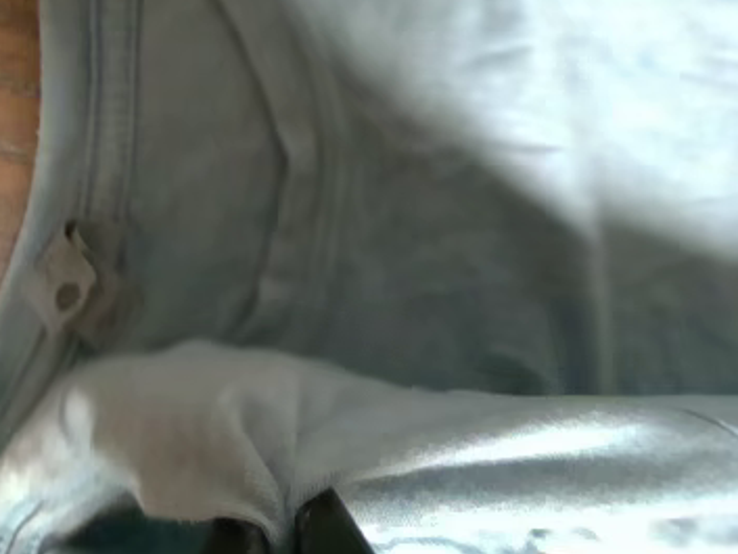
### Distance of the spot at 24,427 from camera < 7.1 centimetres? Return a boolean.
False

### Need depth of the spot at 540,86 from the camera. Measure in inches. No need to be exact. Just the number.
8

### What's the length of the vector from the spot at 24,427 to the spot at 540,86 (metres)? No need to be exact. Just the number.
0.16

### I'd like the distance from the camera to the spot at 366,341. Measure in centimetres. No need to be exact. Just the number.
19

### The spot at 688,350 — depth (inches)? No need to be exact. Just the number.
9

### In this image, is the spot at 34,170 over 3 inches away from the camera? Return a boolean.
True

